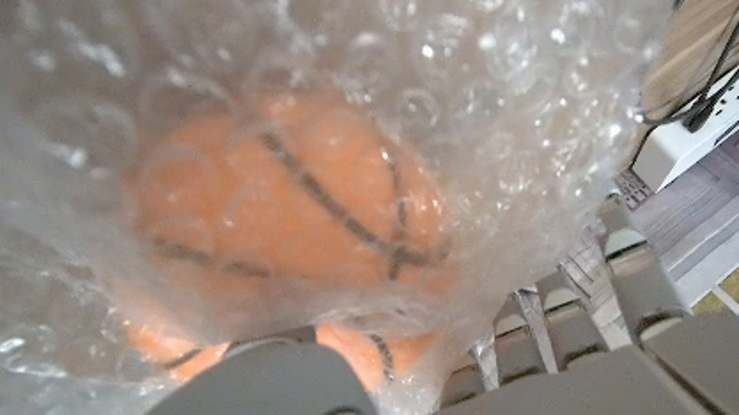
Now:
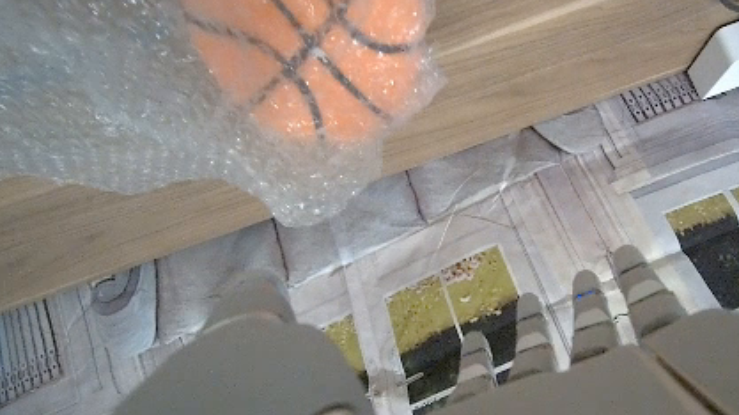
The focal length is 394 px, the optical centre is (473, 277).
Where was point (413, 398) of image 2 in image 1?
out of view
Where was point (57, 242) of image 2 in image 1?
out of view
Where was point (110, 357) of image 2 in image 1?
out of view
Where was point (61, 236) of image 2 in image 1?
out of view
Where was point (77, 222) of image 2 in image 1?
out of view
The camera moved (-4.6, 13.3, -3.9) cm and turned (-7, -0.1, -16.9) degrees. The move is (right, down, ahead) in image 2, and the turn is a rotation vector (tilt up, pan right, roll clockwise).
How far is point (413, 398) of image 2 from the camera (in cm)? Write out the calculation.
In image 1: out of view, so can't triangulate
Estimated depth: about 43.3 cm
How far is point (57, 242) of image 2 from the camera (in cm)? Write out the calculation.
In image 1: out of view, so can't triangulate
Estimated depth: about 41.5 cm
